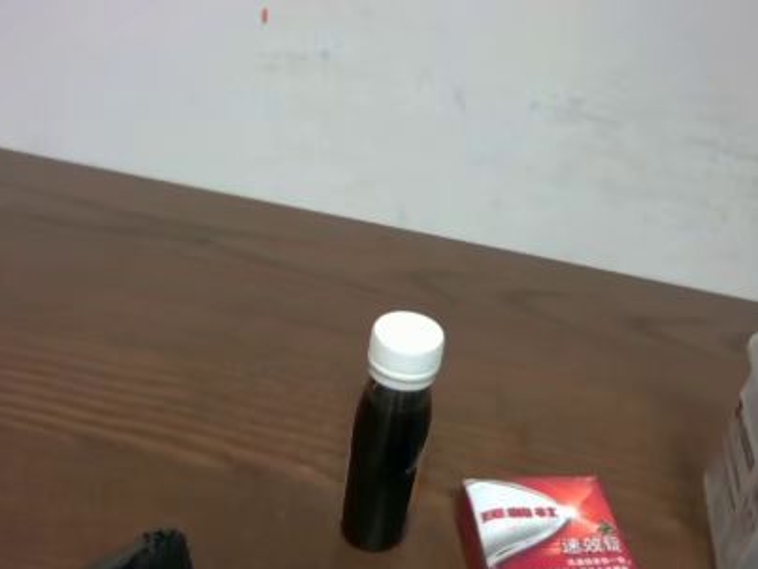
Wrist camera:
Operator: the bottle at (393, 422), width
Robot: I'd put it at 2.9 cm.
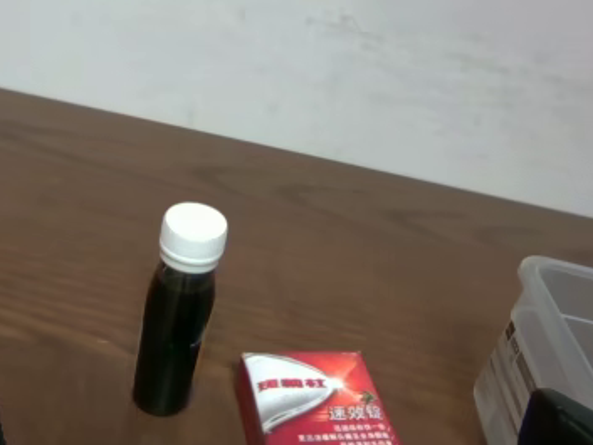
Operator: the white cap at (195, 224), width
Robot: I'd put it at 2.7 cm.
